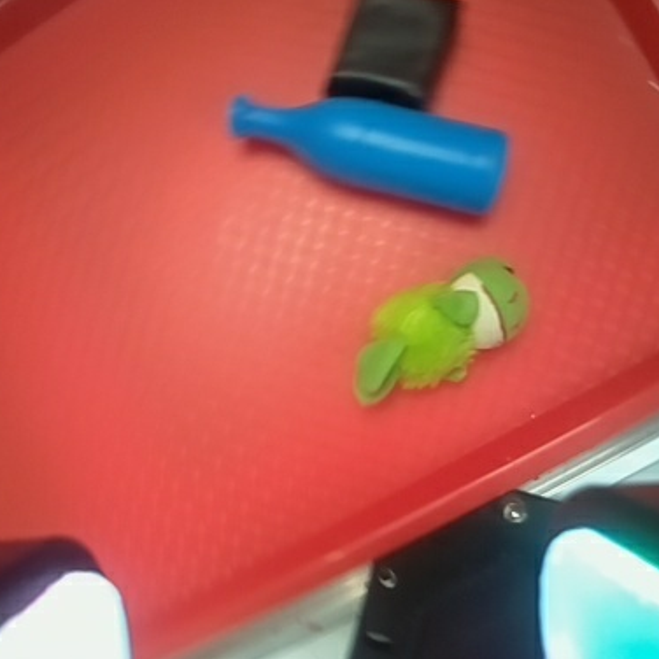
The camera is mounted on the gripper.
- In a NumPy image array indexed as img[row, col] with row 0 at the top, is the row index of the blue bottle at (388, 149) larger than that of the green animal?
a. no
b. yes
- a
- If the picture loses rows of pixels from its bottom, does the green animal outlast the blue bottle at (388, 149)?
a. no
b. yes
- a
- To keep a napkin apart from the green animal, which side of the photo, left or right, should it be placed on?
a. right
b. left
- b
